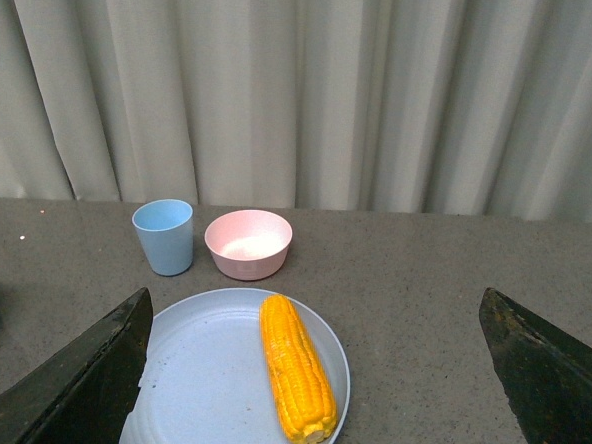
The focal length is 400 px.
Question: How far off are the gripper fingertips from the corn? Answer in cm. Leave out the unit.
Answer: 26.7

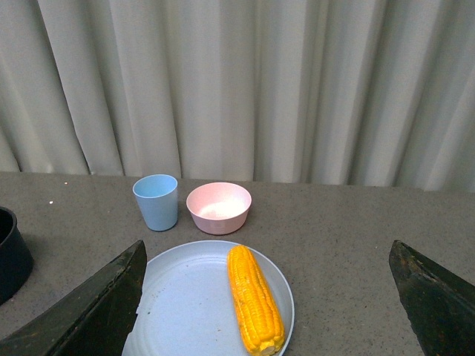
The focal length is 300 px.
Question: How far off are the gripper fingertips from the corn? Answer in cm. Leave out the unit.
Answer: 26.5

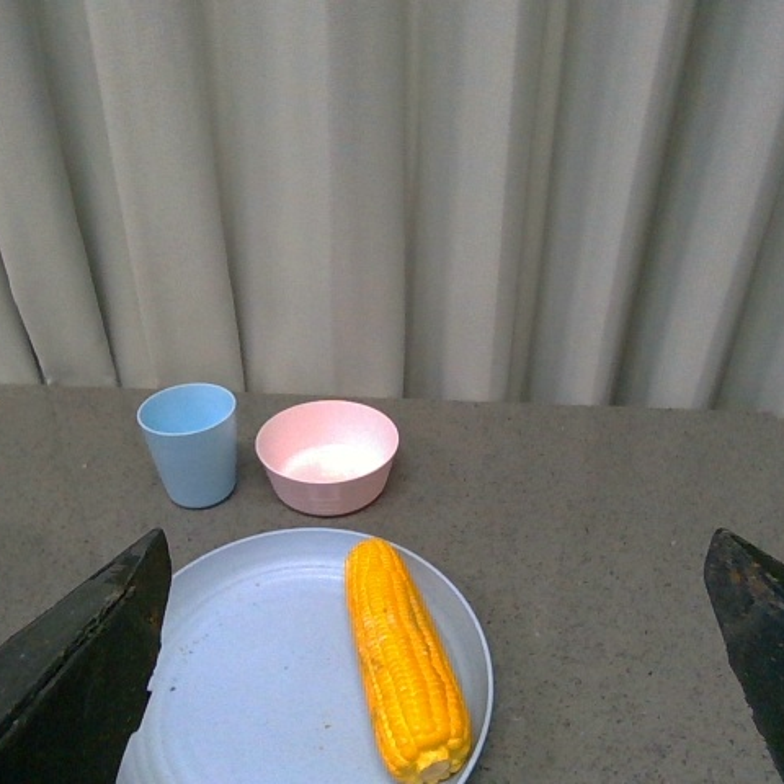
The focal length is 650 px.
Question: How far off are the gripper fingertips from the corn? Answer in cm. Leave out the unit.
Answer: 26.9

